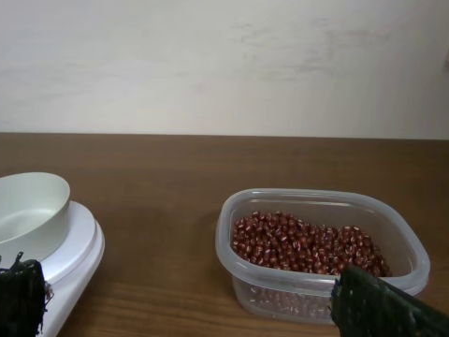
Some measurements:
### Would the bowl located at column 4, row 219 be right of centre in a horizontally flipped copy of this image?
Yes.

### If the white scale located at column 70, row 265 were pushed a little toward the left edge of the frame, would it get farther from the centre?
Yes.

